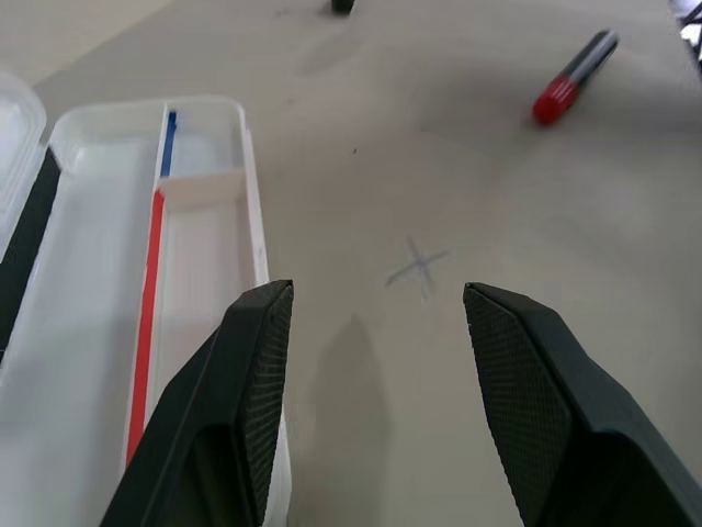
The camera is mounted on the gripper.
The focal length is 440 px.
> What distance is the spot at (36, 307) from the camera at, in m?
0.15 m
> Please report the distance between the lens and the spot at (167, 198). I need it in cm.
17 cm
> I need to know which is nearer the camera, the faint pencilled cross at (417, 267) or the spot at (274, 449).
the spot at (274, 449)
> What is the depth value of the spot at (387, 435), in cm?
12 cm
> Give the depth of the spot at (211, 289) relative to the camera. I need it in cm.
16 cm
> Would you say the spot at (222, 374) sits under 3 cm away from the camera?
no
